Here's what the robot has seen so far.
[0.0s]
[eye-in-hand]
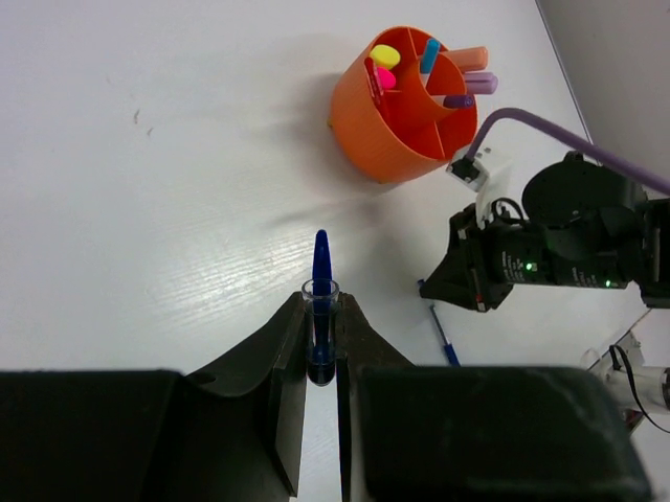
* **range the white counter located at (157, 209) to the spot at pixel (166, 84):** 124 mm
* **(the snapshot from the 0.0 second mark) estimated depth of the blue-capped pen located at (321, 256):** 132 mm
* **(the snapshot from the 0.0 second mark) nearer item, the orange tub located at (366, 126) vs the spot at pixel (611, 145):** The orange tub located at (366, 126)
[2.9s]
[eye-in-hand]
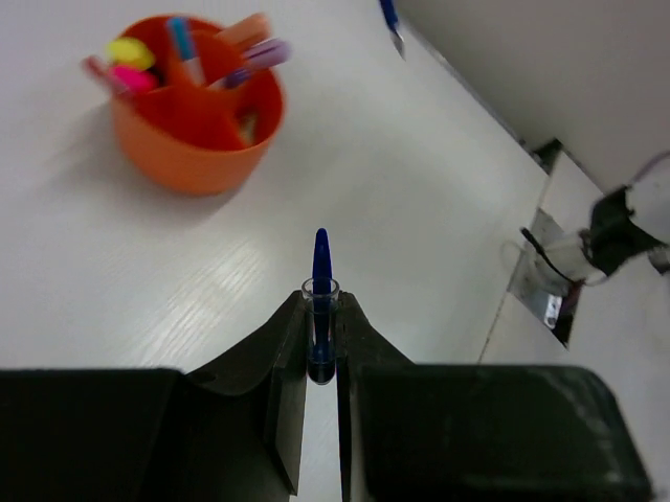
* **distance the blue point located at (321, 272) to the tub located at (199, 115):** 277 mm
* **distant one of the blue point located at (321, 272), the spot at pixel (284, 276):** The spot at pixel (284, 276)
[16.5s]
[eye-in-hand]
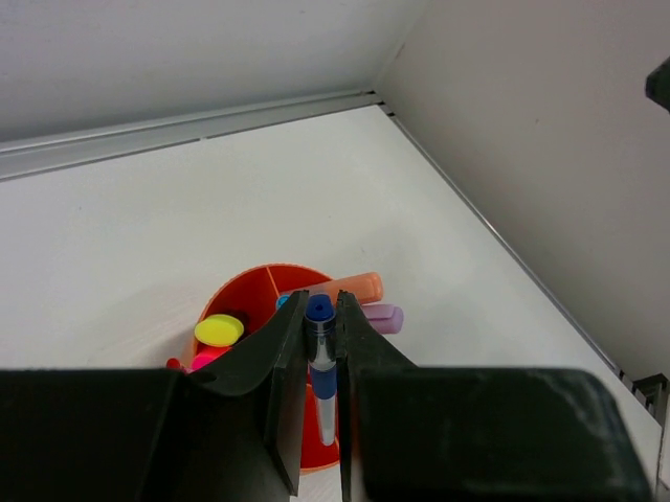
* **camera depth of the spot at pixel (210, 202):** 444 mm
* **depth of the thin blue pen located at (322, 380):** 154 mm
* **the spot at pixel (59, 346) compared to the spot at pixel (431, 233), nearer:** The spot at pixel (59, 346)
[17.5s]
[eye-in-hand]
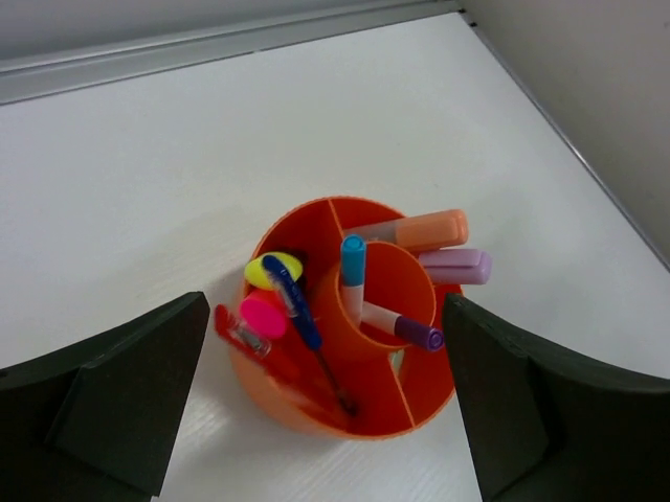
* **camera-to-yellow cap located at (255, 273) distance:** 210 mm
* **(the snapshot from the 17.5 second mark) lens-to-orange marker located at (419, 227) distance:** 264 mm
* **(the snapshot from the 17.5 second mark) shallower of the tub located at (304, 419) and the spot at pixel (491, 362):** The spot at pixel (491, 362)
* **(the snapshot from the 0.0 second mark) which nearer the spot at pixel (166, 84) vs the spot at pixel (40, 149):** The spot at pixel (40, 149)
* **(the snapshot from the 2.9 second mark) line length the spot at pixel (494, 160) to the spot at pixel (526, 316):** 274 mm
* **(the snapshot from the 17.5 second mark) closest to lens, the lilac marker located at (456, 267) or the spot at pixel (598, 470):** The spot at pixel (598, 470)
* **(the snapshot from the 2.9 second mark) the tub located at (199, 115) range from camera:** 351 mm
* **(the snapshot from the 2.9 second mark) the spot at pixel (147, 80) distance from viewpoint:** 316 mm
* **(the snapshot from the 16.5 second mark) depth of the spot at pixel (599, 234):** 677 mm
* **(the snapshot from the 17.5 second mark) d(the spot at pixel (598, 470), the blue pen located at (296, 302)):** 157 mm
